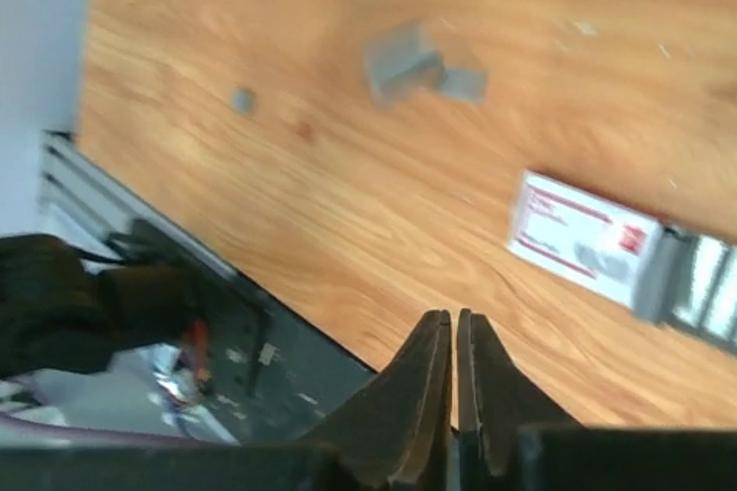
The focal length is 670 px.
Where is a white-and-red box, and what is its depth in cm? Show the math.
Pixel: (589, 239)
Edge pixels: (561, 276), (596, 196)
Size in the image = sqrt((596 - 561)**2 + (276 - 196)**2) = 87 px
Actual size ~ 3.8 cm
Distance = focal length * actual size / size in the image = 670 * 3.8 / 87 = 29.3 cm
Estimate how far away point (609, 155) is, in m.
0.29
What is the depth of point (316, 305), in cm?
42.6
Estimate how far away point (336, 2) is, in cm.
39.0
